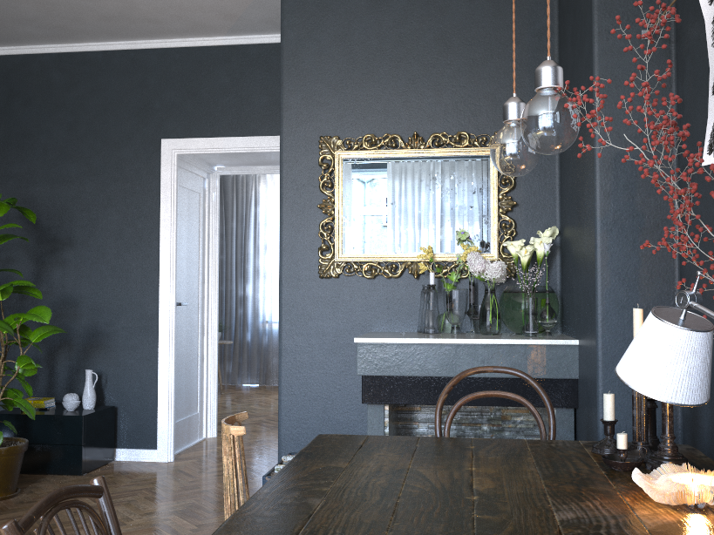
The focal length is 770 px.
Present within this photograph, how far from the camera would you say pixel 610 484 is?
1.80 m

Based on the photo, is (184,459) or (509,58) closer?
(509,58)

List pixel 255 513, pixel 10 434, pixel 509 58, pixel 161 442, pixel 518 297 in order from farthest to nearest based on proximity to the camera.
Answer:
pixel 161 442 → pixel 10 434 → pixel 509 58 → pixel 518 297 → pixel 255 513

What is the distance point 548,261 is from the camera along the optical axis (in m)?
4.01

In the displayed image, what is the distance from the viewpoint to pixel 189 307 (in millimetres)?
6009

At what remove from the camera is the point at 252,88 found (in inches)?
215

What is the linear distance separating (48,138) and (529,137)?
5.02 m

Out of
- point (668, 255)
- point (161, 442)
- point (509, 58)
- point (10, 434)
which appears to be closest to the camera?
point (668, 255)

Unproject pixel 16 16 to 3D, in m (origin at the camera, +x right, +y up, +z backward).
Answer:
(-2.25, 1.65, -5.10)

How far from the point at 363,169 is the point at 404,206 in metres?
0.31

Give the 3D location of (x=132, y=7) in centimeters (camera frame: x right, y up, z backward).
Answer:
(-144, 166, -492)

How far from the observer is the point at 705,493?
1.50 metres

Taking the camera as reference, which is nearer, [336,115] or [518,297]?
[518,297]

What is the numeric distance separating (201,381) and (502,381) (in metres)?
3.41

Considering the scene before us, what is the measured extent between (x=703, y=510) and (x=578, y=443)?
0.72 meters

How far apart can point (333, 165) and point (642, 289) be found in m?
1.86

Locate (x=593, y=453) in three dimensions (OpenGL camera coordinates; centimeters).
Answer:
(66, -52, -215)

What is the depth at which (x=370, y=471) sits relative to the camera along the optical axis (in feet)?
6.33

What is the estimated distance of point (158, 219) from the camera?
18.1 feet

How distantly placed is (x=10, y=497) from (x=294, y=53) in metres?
2.99

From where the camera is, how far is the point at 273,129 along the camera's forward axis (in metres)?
5.43

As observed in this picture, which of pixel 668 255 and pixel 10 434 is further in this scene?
pixel 10 434

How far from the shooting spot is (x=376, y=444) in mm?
2278
